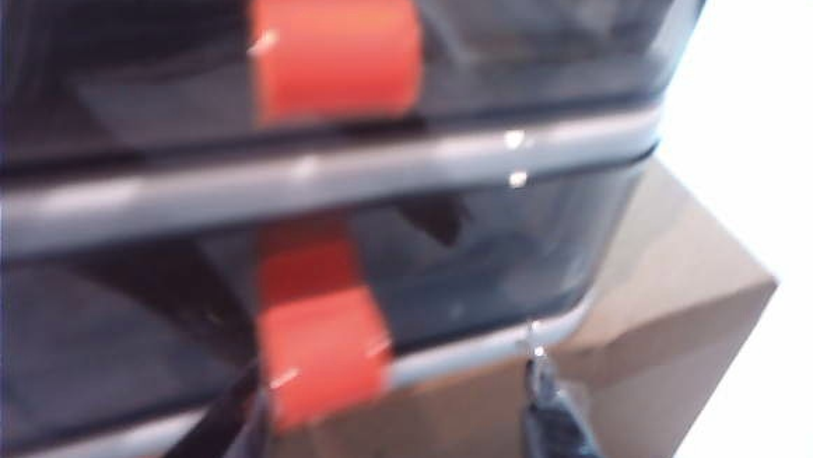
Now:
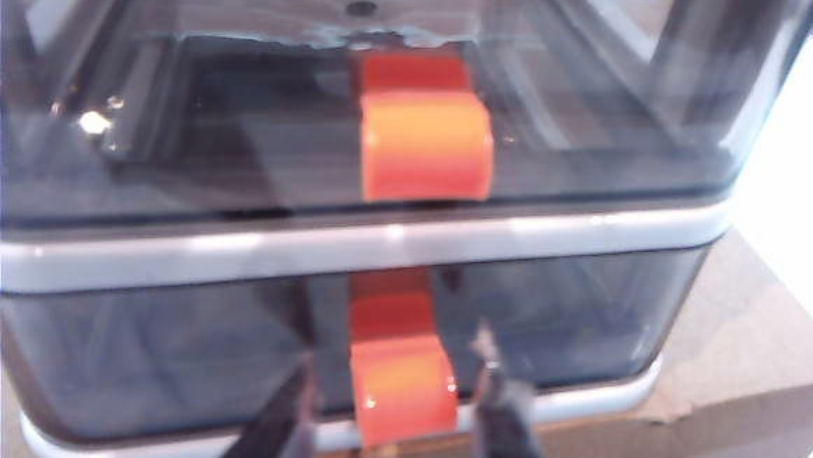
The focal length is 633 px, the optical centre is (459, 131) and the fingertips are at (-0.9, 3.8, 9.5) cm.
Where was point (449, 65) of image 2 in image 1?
out of view
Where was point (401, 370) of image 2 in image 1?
[324, 334]
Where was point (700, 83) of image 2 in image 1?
out of view
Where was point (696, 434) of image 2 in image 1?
[629, 356]
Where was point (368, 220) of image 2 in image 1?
[268, 155]
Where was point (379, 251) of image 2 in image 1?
[285, 190]
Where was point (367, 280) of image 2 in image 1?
[274, 236]
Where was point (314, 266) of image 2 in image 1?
[207, 217]
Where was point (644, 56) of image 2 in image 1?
out of view
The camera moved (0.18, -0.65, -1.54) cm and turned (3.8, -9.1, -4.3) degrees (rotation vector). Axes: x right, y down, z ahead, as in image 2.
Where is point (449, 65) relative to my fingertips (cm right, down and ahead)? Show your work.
Same point in image 1: out of view, so can't triangulate
Depth ≈ 9.1 cm
Right of the camera = (x − centre x) × depth ÷ focal length = (449 − 459) × 9.1 ÷ 633 = -0.1 cm
Down from the camera = (y − centre y) × depth ÷ focal length = (65 − 131) × 9.1 ÷ 633 = -0.9 cm
Offset = (right, down, depth) − fingertips = (-0.1, -0.9, 9.1) − (-0.9, 3.8, 9.5) = (0.8, -4.7, -0.4) cm
If I closed now, would that point be between the fingertips? no
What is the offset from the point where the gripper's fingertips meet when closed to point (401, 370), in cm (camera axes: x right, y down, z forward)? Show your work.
Same point in image 1: (324, 334)
Lens distortion: small
Corrected for the turn = (324, 334) rotated by (-3.8, 9.1, 4.3) degrees = (408, 369)
Disparity in x = 408 − 401 = 7 px, too small to triangulate
Depth ≈ 11.1 cm
Right of the camera = (x − centre x) × depth ÷ focal length = (401 − 459) × 11.1 ÷ 633 = -1.0 cm
Down from the camera = (y − centre y) × depth ÷ focal length = (370 − 131) × 11.1 ÷ 633 = 4.2 cm
Offset = (right, down, depth) − fingertips = (-1.0, 4.2, 11.1) − (-0.9, 3.8, 9.5) = (-0.1, 0.4, 1.6) cm
If I closed now, would that point be between the fingertips? maybe
